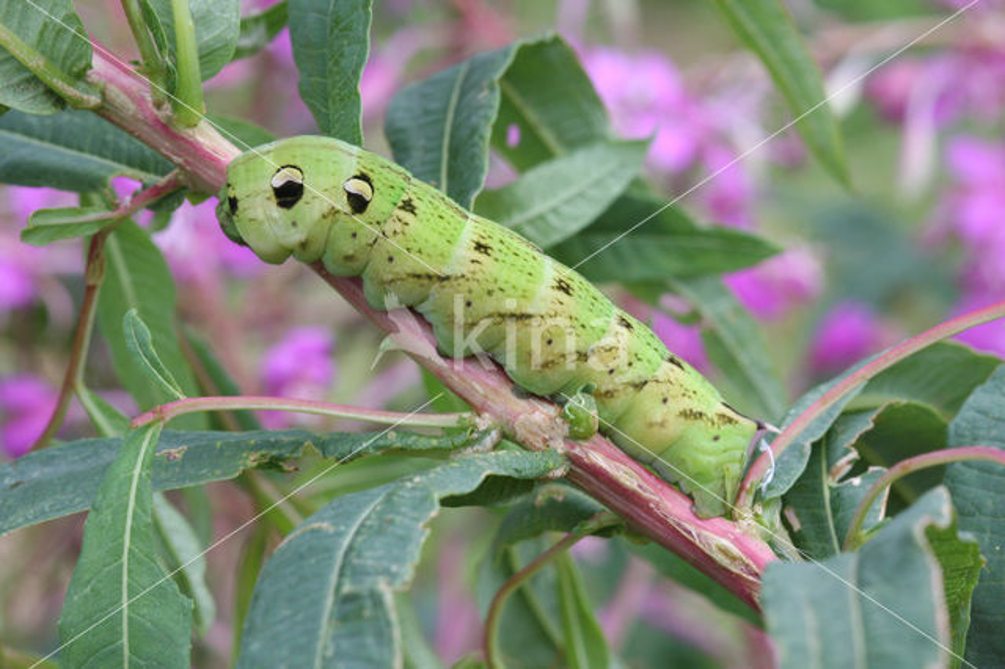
Check whether the distance from the camera to the spot at pixel (498, 245) exceeds 70 mm. (Y/N)

Y.

What is the distance between the camera and the green leaf at (657, 244), in mm? Just the number.

211

need distance the green leaf at (657, 244) to the red-tinged stem at (481, 377)
In mm, please. Just the number.

57

Camera-wise, the spot at pixel (319, 236) or the spot at pixel (542, 91), which is closer?

spot at pixel (319, 236)

Looking at this photo, what's the depth of the red-tinged stem at (481, 377), in mm? Just the number.

162

the depth at the spot at pixel (507, 336), in mm? Just the number.

168

Distance between the spot at pixel (542, 91) and the spot at pixel (507, 336) please
In mm, please. Just the number.

55

I want to know how far the spot at pixel (319, 236) is from the spot at pixel (498, 245). In mm, please. Just the number.

20

